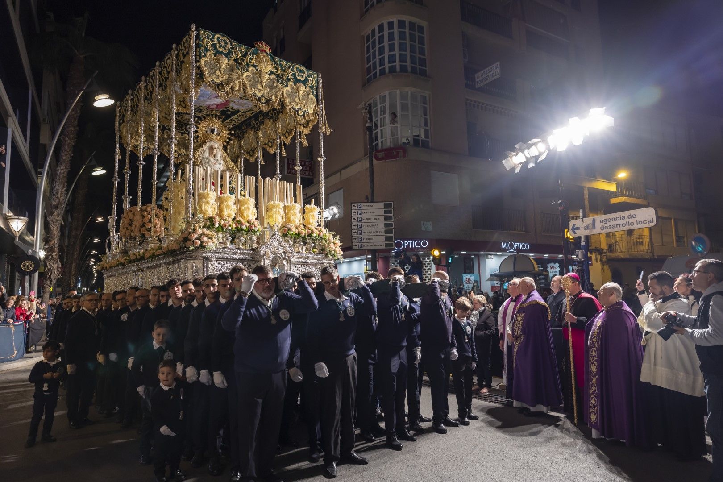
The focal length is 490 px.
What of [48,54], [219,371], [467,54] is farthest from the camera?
[467,54]

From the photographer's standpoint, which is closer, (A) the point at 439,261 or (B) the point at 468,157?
(A) the point at 439,261

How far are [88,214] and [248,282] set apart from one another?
108 ft

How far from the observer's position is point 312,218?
11656mm

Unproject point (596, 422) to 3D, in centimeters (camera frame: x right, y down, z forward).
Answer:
(296, 230, 621)

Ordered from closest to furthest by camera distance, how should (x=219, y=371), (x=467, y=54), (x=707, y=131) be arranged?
1. (x=219, y=371)
2. (x=467, y=54)
3. (x=707, y=131)

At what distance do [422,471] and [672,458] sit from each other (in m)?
2.85

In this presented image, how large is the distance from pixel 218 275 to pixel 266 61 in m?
6.97

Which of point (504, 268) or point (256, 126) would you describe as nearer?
point (256, 126)

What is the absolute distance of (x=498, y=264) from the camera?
22844mm

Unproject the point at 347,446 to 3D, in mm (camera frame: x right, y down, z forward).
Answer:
(-155, 2329, 5586)

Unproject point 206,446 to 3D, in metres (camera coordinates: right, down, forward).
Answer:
(-1.84, 2.44, 5.85)

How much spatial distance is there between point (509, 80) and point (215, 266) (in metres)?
20.8

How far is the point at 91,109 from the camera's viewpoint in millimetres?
25641

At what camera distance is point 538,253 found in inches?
923

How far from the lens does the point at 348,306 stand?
5734mm

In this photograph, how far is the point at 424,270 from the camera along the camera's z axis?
20.6m

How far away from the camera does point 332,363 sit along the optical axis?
5.57 meters

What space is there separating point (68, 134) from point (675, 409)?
20.8 metres

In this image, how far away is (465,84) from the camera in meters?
23.2

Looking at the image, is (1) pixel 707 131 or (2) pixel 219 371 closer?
(2) pixel 219 371

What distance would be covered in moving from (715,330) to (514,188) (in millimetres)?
20154

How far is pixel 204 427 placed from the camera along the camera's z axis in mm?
5738
